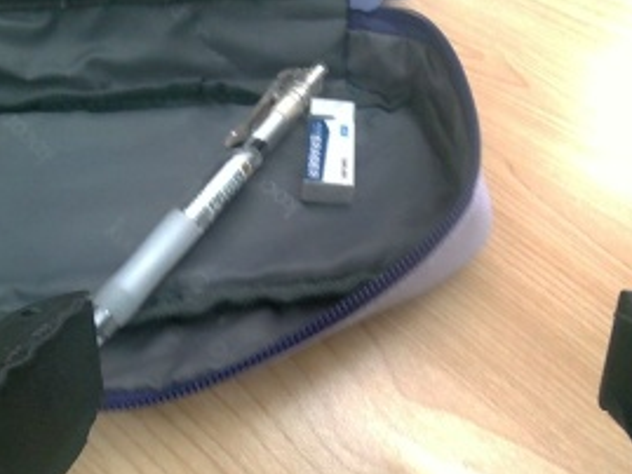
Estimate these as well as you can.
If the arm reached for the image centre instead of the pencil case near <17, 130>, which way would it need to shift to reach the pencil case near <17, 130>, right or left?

Left.

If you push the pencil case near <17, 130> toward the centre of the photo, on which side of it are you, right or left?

Left.

